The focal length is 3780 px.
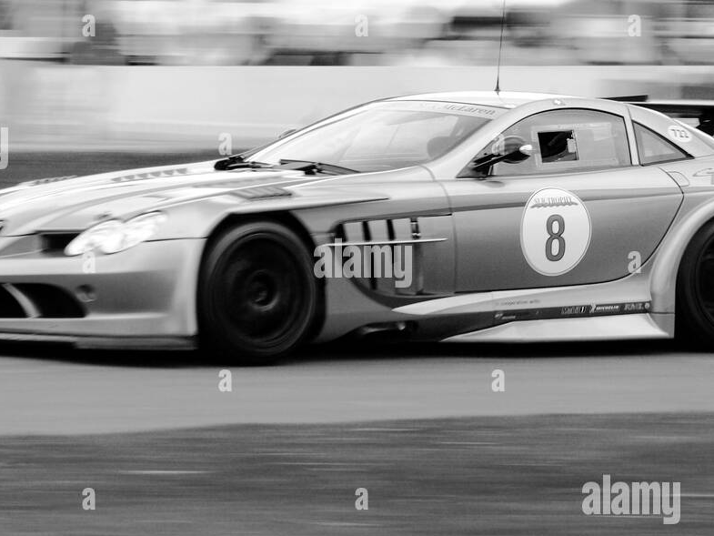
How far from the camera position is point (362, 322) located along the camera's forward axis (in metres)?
16.9

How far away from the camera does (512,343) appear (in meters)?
19.5

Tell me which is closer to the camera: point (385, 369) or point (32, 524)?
point (32, 524)

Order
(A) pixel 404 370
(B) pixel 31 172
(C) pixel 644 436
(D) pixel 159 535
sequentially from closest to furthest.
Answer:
(D) pixel 159 535, (C) pixel 644 436, (A) pixel 404 370, (B) pixel 31 172

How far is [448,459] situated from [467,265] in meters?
4.32

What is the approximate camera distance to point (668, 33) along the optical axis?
33.6m

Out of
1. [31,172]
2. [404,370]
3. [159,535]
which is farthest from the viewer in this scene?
[31,172]

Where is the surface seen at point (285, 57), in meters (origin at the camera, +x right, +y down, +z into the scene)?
(-0.60, -1.76, 31.64)

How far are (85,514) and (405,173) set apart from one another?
252 inches

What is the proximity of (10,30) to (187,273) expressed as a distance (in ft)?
46.2

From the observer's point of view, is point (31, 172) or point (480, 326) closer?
point (480, 326)

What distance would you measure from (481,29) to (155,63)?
374 centimetres

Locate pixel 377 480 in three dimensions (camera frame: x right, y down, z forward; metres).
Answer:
(0.07, 0.69, 12.21)

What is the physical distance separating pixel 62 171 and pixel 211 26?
2.82m

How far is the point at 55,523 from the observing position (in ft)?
35.6

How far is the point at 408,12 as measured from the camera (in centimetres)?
3287

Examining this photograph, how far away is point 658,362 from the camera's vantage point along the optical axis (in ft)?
59.2

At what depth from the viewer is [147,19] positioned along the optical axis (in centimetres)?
3110

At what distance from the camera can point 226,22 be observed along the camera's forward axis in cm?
3165

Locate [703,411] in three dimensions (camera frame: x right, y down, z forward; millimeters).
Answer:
(1390, 576, 15149)

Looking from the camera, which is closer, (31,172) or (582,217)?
(582,217)

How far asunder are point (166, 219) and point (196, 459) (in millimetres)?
3512

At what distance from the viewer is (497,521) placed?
11.3 meters
